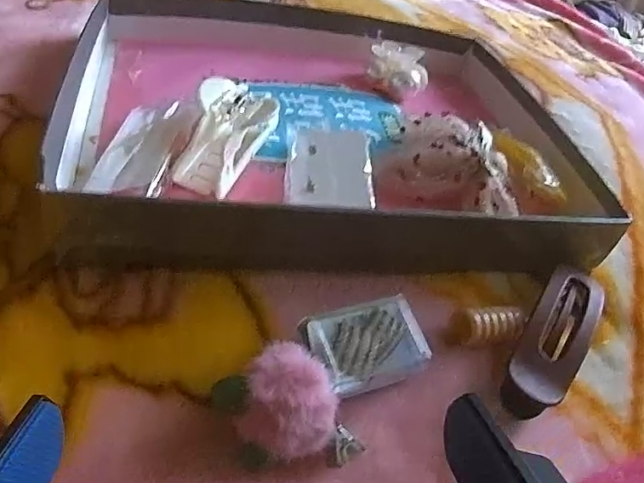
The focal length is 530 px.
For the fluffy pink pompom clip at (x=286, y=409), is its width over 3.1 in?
No

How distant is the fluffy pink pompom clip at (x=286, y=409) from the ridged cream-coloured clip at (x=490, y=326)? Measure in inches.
Roughly 4.3 in.

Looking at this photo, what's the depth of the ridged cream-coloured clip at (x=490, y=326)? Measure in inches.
It's about 8.5 in away.

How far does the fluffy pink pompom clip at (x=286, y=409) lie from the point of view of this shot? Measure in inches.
It's about 6.4 in away.

